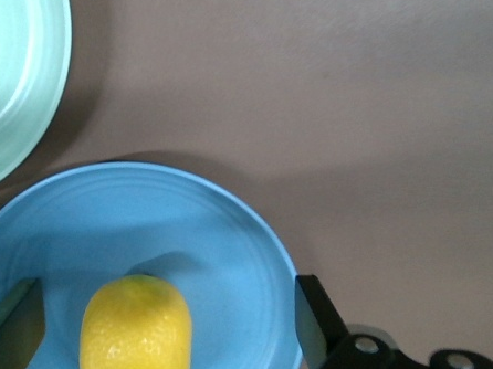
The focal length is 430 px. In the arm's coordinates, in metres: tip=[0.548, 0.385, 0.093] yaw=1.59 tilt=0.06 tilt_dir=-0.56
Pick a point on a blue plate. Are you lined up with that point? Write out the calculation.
Blue plate: pixel (219, 235)
Going straight down, the gripper lands at: (181, 213)
Offset right in the picture: about 0.021 m
Offset up in the picture: about -0.013 m
Picture right, in the arm's axes = (cos(yaw), sin(yaw)) = (cos(1.59), sin(1.59)) = (-0.019, 1.000)
Picture up, in the arm's axes = (-sin(yaw), cos(yaw)) = (-1.000, -0.019)
Move = offset right * picture right + offset up * picture up = 0.021 * (-0.019, 1.000) + (-0.013) * (-1.000, -0.019) = (0.013, 0.021) m
New position = tip + move = (0.548, 0.385) + (0.013, 0.021) = (0.561, 0.406) m
Distance to move = sqrt(0.013^2 + 0.021^2) = 0.025 m
Lined up (within 0.02 m)? 0.025 >= 0.02, so no
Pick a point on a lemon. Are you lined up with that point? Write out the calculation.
Lemon: pixel (136, 331)
Going straight down, the gripper lands at: (181, 213)
Offset right in the picture: about -0.020 m
Offset up in the picture: about -0.044 m
Picture right, in the arm's axes = (cos(yaw), sin(yaw)) = (cos(1.59), sin(1.59)) = (-0.019, 1.000)
Picture up, in the arm's axes = (-sin(yaw), cos(yaw)) = (-1.000, -0.019)
Move = offset right * picture right + offset up * picture up = -0.020 * (-0.019, 1.000) + (-0.044) * (-1.000, -0.019) = (0.044, -0.019) m
New position = tip + move = (0.548, 0.385) + (0.044, -0.019) = (0.592, 0.366) m
Distance to move = sqrt(0.044^2 + (-0.019)^2) = 0.048 m
Lined up (within 0.02 m)? 0.048 >= 0.02, so no
